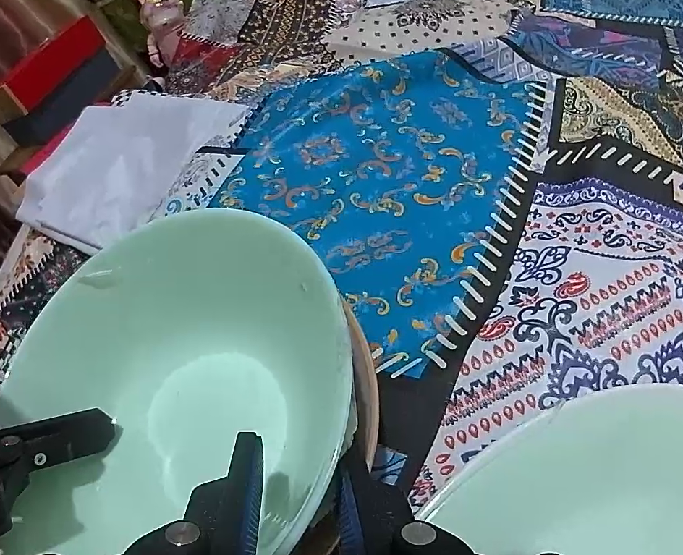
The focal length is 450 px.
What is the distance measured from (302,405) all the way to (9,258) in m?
0.823

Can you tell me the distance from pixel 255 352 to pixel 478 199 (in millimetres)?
149

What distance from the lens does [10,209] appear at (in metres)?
1.230

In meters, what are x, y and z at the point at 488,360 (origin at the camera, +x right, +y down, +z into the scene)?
(0.059, 0.032, 0.171)

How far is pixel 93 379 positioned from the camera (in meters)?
0.162

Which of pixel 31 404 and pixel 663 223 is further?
pixel 663 223

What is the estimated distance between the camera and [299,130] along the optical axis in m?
0.298

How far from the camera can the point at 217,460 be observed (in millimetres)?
148

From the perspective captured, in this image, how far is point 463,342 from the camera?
0.183m

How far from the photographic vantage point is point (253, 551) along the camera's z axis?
7.5 centimetres

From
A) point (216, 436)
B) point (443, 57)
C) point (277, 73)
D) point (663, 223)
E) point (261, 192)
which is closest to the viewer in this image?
point (216, 436)

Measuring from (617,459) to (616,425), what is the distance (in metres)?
0.012

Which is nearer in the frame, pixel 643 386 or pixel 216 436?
pixel 643 386

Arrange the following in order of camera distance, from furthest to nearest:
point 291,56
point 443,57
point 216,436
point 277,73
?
point 291,56 > point 277,73 > point 443,57 > point 216,436

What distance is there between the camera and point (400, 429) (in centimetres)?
17.0

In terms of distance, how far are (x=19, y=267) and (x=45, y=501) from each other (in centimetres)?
64.4

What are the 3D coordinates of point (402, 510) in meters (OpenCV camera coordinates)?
(0.014, 0.047, 0.082)

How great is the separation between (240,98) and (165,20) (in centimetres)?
38.2

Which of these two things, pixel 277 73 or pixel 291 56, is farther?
pixel 291 56

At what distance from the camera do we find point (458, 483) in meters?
0.121

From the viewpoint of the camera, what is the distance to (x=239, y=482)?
8.8cm

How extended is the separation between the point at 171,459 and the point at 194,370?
0.123ft

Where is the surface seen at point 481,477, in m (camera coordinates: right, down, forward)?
(0.044, 0.058, 0.121)
